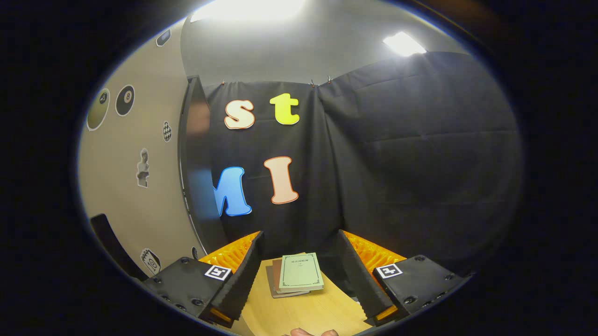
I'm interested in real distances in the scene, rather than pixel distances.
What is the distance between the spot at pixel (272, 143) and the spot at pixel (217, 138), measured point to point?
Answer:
About 12.9 inches apart.
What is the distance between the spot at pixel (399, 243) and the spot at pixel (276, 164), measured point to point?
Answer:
About 33.3 inches apart.
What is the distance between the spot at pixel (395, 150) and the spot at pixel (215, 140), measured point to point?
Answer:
About 36.5 inches apart.
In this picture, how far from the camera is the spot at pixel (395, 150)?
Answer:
It's roughly 22.8 inches from the lens.
